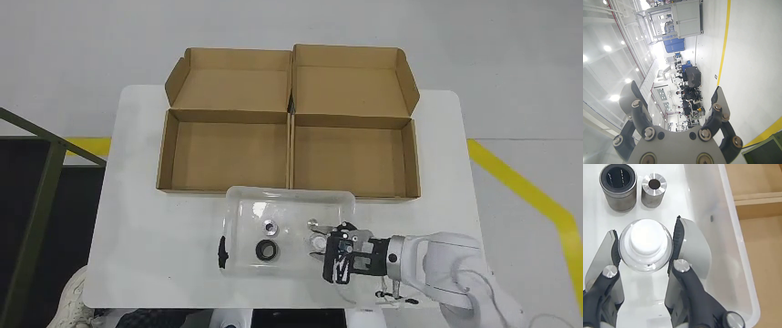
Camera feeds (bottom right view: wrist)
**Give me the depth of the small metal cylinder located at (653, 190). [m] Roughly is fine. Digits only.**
0.22

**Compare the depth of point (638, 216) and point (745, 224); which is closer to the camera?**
point (638, 216)

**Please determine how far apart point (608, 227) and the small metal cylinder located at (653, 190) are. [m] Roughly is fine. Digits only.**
0.10

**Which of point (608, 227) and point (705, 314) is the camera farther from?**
point (608, 227)

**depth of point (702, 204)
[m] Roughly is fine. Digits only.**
0.26

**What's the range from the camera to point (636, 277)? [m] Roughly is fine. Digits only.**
0.25

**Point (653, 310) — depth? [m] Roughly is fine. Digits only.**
0.25

